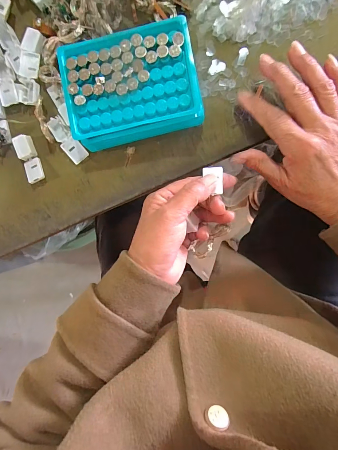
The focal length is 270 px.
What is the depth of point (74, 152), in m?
0.305
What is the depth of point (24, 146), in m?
0.303
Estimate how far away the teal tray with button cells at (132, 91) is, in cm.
28.4
